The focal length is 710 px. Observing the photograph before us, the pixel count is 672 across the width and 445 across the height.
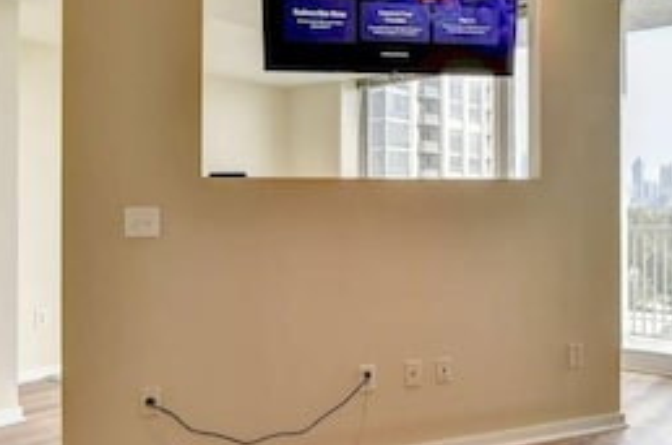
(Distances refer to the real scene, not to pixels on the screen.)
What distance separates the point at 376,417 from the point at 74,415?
126 centimetres

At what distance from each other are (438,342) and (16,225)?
264cm

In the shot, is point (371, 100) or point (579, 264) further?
point (371, 100)

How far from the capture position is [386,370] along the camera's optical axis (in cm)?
334

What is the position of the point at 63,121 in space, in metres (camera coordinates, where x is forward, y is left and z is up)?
(2.92, 1.02, 0.39)

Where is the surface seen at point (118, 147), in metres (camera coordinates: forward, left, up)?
(2.95, 0.83, 0.30)

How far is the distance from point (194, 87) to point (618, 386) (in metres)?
2.63

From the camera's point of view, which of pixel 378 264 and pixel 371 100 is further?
pixel 371 100

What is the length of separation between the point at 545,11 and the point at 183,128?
1.93 m

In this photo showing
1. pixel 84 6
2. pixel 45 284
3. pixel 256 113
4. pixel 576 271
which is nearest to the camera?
pixel 84 6

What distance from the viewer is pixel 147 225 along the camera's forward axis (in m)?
3.00

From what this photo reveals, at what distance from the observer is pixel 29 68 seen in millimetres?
5315

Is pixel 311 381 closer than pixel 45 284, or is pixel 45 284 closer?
pixel 311 381

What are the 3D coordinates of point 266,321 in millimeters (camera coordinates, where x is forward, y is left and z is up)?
(3179, 275, -428)

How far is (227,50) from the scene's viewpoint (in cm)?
540

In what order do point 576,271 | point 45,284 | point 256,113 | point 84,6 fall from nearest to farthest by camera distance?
point 84,6 → point 576,271 → point 45,284 → point 256,113

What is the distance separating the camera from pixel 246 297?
124 inches

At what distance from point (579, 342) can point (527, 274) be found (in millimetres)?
494

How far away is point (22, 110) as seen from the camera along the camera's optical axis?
5.30 metres

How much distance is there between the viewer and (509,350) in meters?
3.53

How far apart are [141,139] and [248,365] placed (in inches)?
41.1

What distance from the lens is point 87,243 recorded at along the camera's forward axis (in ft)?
9.61

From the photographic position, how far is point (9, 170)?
448cm
